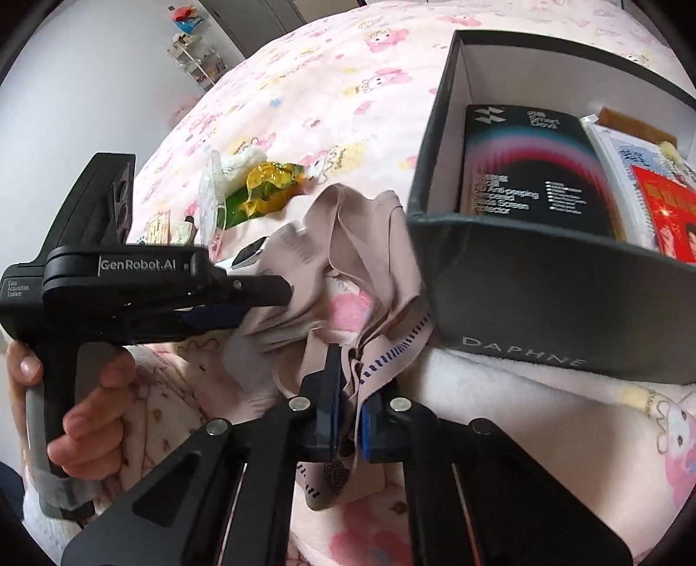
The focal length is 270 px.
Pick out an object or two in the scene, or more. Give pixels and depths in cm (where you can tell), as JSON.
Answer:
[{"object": "open box", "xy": [561, 279], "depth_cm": 5.7}, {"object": "bed", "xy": [305, 87], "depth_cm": 35.2}, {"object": "beige cloth", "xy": [348, 244]}]

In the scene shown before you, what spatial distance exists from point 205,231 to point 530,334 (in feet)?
1.044

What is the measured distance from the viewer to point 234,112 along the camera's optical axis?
0.443 meters

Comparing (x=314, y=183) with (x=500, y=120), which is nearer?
(x=500, y=120)

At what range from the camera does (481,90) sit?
0.600 feet

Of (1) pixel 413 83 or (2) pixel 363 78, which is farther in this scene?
(2) pixel 363 78

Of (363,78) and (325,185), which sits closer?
(325,185)

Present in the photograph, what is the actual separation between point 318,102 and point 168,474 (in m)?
0.439

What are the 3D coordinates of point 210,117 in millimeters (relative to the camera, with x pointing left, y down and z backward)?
(388, -471, -582)

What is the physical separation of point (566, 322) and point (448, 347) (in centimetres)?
6.8

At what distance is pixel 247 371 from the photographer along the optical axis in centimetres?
15.6

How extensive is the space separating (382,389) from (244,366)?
0.102m

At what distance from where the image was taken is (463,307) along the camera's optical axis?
0.308ft

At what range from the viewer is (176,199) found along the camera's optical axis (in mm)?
376

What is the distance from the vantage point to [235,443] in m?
0.065

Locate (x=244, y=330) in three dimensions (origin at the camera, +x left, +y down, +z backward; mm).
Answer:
(63, 29, -155)

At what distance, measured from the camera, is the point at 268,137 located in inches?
14.01

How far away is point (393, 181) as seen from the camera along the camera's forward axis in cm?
20.6
